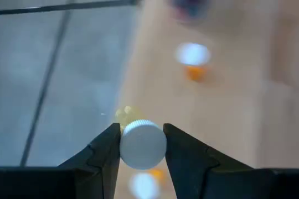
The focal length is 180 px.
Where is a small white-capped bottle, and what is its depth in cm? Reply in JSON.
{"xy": [143, 145], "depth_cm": 9.2}
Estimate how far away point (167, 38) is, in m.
0.270
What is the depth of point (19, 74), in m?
1.907
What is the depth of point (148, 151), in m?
0.093
